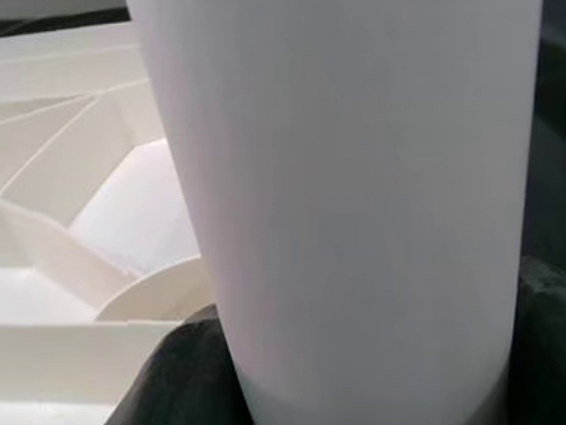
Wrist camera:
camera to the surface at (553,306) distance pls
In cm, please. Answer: 6.8 centimeters
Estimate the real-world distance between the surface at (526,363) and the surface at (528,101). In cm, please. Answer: 3.0 centimeters
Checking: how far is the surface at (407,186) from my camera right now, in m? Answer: 0.055 meters
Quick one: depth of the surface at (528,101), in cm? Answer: 5.9 centimeters
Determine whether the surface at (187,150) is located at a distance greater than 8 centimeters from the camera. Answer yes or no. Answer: no
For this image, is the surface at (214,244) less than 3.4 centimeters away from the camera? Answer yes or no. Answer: no
